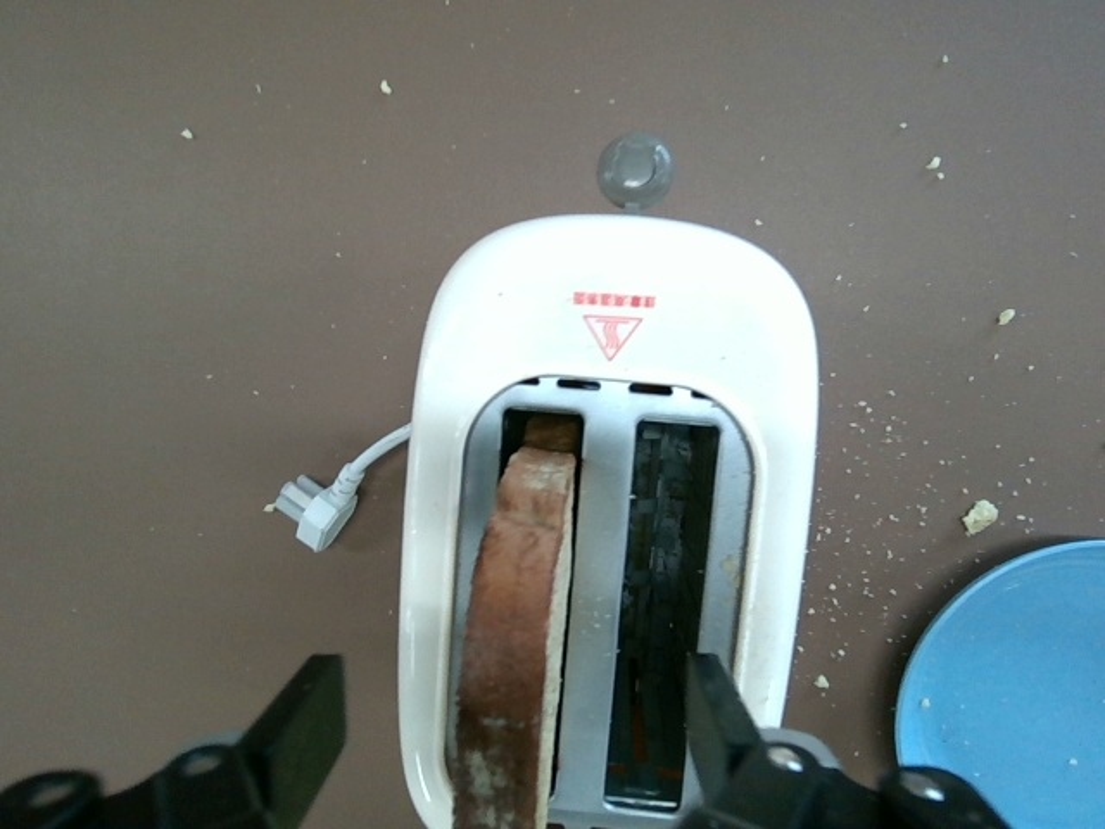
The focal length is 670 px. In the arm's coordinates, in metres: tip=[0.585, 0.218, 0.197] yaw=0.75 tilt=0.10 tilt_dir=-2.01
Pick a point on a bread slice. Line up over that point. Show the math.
Bread slice: at (508, 691)
Spot straight below the gripper: (516, 674)
Offset right in the image ~ 0.003 m
Offset up in the image ~ 0.011 m (as if seen from straight overhead; perspective puts the point's pixel below the landing spot)
Image right, in the arm's axes = (cos(yaw), sin(yaw)) = (cos(0.75), sin(0.75)) = (0.732, 0.682)
Image up, in the arm's axes = (-sin(yaw), cos(yaw)) = (-0.682, 0.732)
Move = offset right * image right + offset up * image up = 0.003 * (0.732, 0.682) + 0.011 * (-0.682, 0.732) = (-0.005, 0.010) m
Goal = tip + move = (0.585, 0.218) + (-0.005, 0.010) = (0.580, 0.228) m
Length of the move = sqrt((-0.005)**2 + 0.010**2) = 0.011 m
Lined up already (within 0.02 m)? 0.011 < 0.02, so yes
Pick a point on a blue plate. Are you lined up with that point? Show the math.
Blue plate: at (1003, 686)
Spot straight below the gripper: (516, 674)
Offset right in the image ~ 0.229 m
Offset up in the image ~ -0.107 m
Image right, in the arm's axes = (cos(yaw), sin(yaw)) = (cos(0.75), sin(0.75)) = (0.732, 0.682)
Image up, in the arm's axes = (-sin(yaw), cos(yaw)) = (-0.682, 0.732)
Move = offset right * image right + offset up * image up = 0.229 * (0.732, 0.682) + (-0.107) * (-0.682, 0.732) = (0.241, 0.078) m
Goal = tip + move = (0.585, 0.218) + (0.241, 0.078) = (0.826, 0.296) m
Length of the move = sqrt(0.241**2 + 0.078**2) = 0.253 m
Lined up (within 0.02 m)? 0.253 >= 0.02, so no
